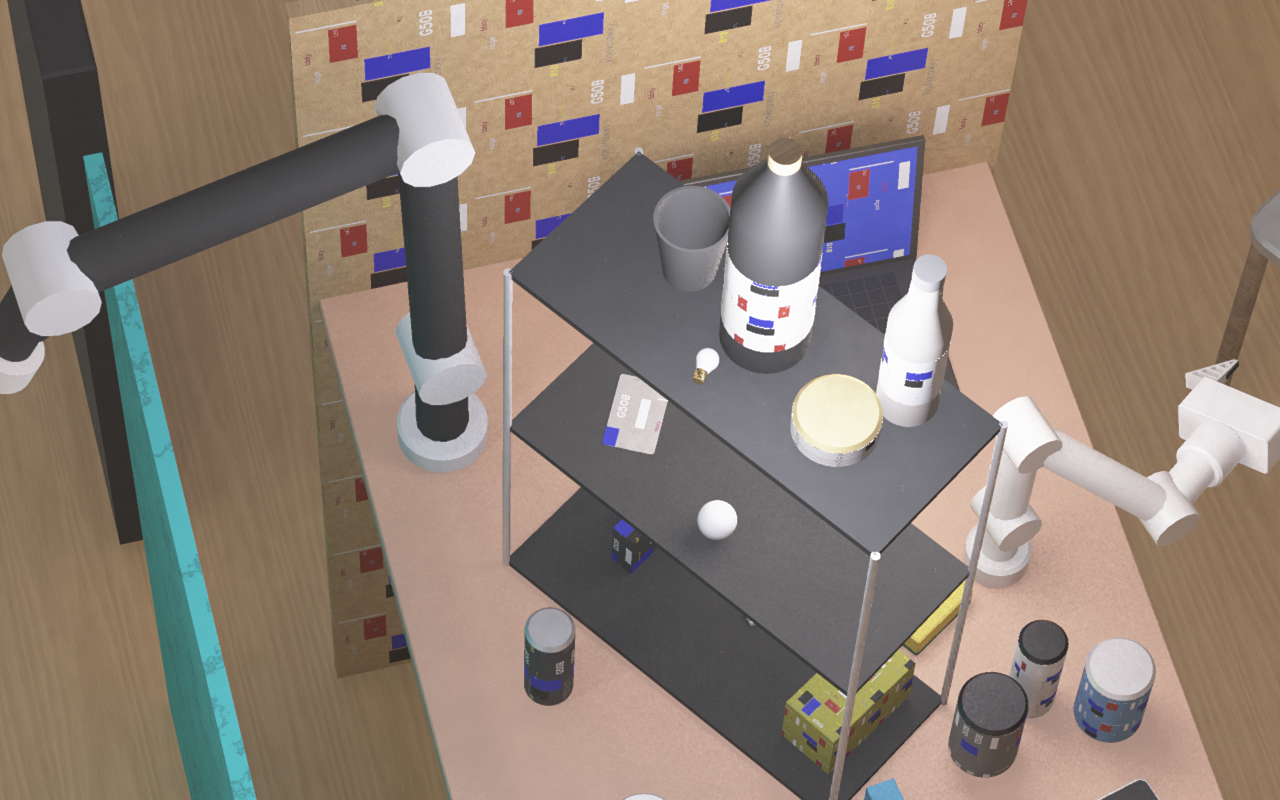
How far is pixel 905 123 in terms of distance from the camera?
4539 mm

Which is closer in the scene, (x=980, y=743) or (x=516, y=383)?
(x=980, y=743)

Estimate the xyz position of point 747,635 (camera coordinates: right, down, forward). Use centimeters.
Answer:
(11.6, 25.3, 432.3)

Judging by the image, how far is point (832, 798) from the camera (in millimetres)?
4164

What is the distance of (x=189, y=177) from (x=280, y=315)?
0.268 metres

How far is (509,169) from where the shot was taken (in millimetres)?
4406

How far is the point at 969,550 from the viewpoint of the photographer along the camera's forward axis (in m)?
4.357

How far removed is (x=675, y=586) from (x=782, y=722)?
0.197m

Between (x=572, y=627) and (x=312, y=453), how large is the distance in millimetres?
1400

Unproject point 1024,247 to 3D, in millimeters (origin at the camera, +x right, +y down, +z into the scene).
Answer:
(548, -217, 5728)

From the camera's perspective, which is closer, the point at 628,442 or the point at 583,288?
the point at 583,288

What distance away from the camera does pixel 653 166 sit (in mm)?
3927

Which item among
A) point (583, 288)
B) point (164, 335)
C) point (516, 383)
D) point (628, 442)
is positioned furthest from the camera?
point (164, 335)

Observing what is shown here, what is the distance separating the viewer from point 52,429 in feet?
18.130

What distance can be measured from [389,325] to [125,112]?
139.9cm

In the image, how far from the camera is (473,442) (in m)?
4.404

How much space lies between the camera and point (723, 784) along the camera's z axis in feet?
13.920

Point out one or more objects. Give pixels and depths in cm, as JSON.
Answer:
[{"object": "box", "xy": [826, 709], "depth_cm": 419.4}]
